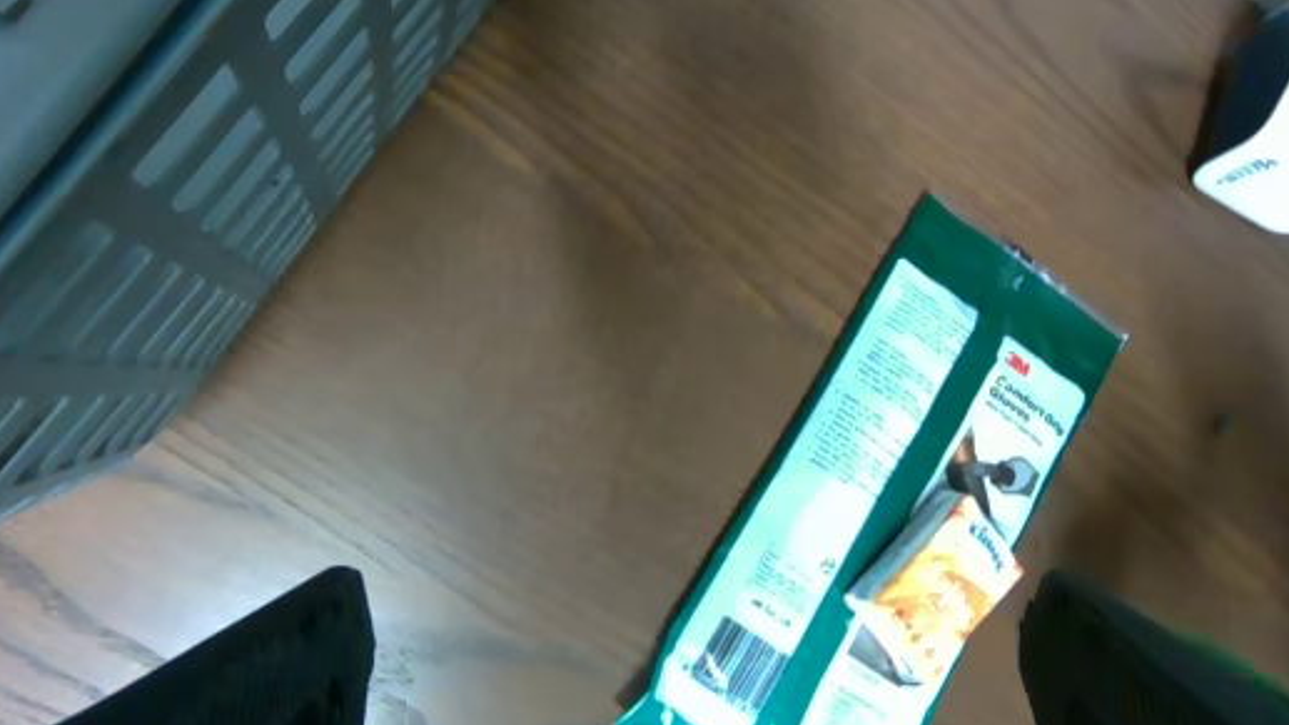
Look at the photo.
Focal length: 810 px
Prompt: If this photo were flipped top-to-bottom, would the green packet seen at (971, 360) be to the left or right of the barcode?
Response: right

Prompt: Suppose the barcode stays put and the green packet seen at (971, 360) is blown toward it. Would the green packet seen at (971, 360) drift to the right in the photo?
Response: no

